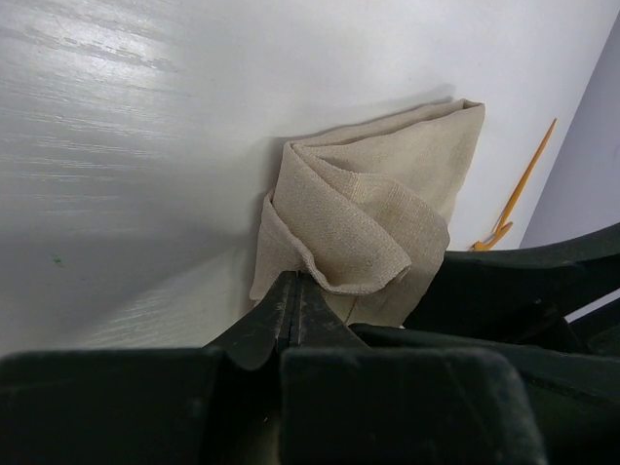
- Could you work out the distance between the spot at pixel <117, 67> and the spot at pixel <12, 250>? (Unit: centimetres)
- 5.5 centimetres
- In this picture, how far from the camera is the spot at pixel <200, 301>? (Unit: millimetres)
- 155 millimetres
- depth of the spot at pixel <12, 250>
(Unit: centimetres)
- 9.9 centimetres
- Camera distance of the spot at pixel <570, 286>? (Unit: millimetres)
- 140 millimetres
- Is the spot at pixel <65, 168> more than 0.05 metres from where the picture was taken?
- Yes
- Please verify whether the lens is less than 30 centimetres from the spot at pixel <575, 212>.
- No
